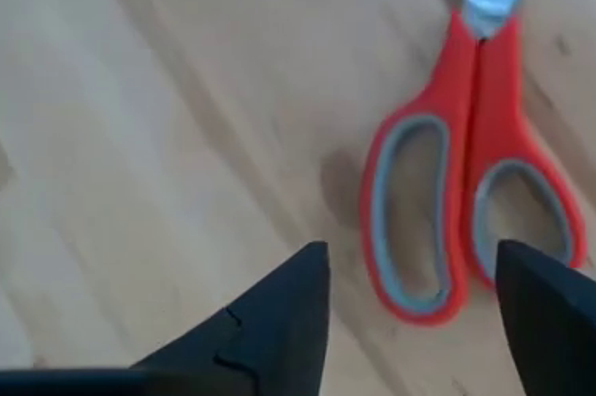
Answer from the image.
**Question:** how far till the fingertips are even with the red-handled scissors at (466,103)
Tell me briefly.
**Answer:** 6.3cm along the approach axis.

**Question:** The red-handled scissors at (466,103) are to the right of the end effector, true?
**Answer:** Yes.

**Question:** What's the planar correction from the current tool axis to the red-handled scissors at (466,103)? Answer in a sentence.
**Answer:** It's 1.9cm to the right and 2.0cm up in the gripper's frame.

